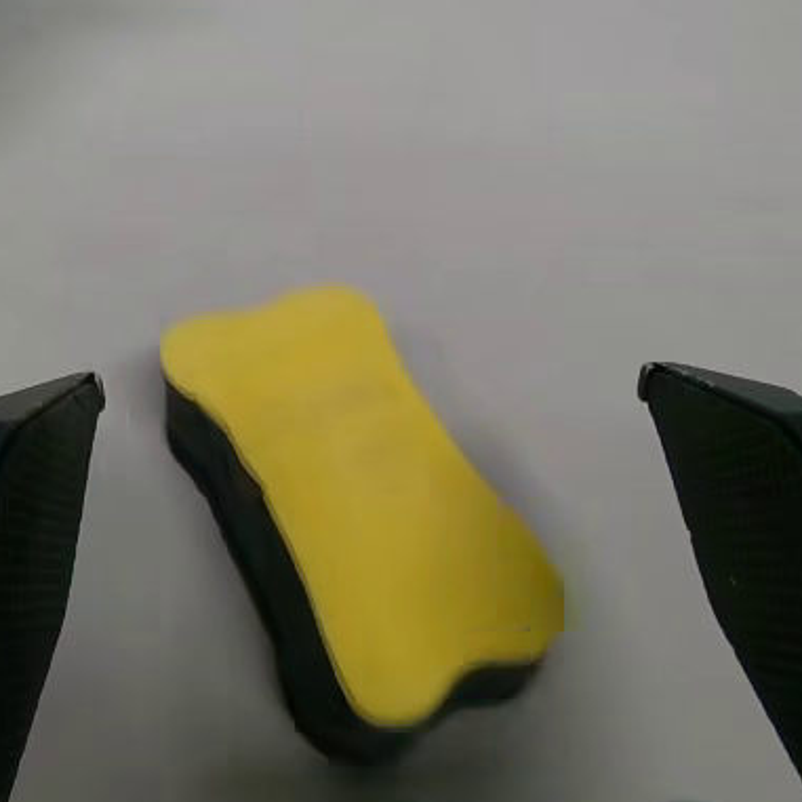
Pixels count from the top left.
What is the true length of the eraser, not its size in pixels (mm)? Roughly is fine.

67 mm.

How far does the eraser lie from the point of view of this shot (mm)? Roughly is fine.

110 mm.

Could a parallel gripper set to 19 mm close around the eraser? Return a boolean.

False

